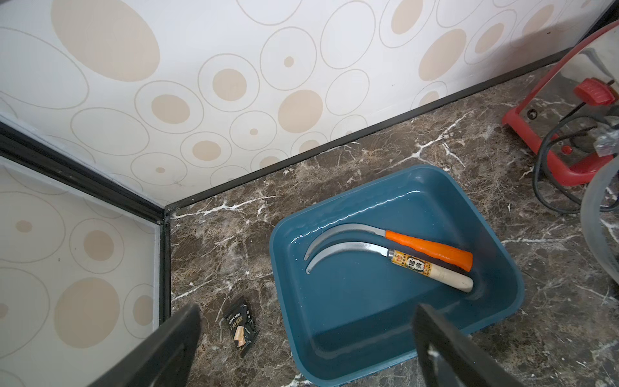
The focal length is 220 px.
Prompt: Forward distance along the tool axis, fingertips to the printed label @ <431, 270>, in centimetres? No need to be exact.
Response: roughly 21 centimetres

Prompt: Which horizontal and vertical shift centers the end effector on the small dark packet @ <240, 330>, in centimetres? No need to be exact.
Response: left 12 centimetres, then down 29 centimetres

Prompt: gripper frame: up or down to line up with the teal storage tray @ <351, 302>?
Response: down

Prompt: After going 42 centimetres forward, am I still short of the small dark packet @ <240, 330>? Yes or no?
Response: no

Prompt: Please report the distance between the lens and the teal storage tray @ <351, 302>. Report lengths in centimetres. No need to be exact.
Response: roughly 39 centimetres

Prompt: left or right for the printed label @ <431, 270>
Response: right

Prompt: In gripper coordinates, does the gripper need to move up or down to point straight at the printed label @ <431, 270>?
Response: down

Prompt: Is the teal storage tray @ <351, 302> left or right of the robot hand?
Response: right

